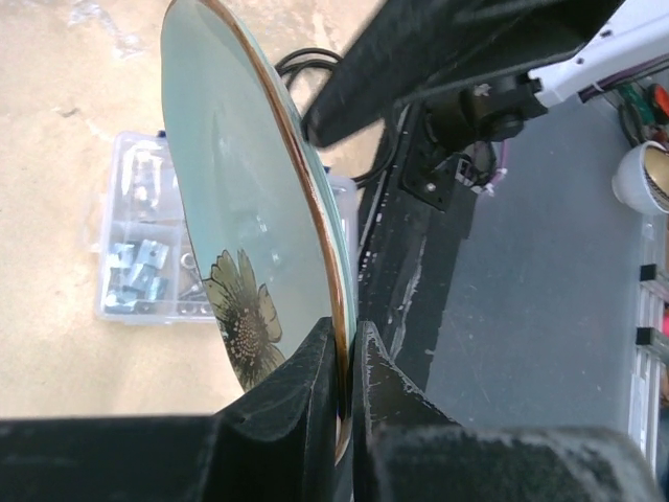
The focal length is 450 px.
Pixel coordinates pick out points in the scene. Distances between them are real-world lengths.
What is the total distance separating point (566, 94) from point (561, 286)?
306 millimetres

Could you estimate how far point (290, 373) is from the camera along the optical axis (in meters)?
0.097

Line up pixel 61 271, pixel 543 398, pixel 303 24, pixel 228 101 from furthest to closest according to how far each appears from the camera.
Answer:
pixel 543 398 → pixel 303 24 → pixel 61 271 → pixel 228 101

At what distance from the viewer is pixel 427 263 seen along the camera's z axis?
0.495 m

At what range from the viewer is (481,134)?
1.503 feet

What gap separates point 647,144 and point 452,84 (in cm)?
75.4

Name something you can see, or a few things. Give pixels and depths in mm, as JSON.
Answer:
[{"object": "plate", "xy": [248, 209], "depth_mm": 169}]

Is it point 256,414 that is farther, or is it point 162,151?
point 162,151

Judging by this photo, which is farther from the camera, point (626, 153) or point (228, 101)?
point (626, 153)

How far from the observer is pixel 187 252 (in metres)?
0.374

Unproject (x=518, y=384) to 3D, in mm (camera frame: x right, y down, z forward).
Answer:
(228, 164, 537)

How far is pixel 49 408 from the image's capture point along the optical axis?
1.046 feet

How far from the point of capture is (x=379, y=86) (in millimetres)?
92

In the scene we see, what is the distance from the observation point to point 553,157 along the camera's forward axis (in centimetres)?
65.4

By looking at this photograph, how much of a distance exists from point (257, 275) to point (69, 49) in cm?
30.6

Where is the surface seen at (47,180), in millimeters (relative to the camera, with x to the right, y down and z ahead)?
(-207, -51, 343)

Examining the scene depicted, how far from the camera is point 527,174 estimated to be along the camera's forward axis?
0.613 m

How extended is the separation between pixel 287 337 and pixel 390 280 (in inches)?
12.07
